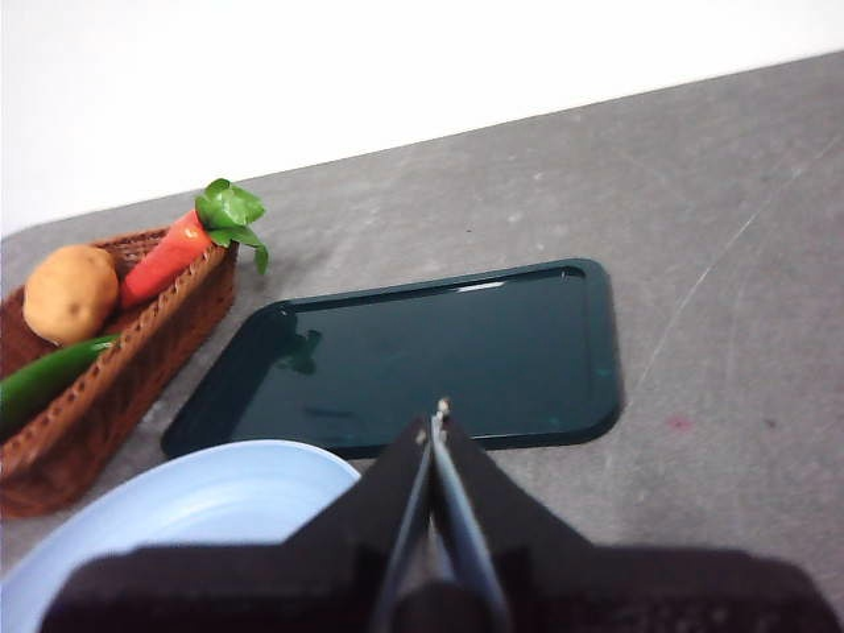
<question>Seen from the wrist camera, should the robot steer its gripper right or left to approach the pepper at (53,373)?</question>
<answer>left</answer>
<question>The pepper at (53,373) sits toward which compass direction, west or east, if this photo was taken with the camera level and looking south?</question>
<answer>east</answer>
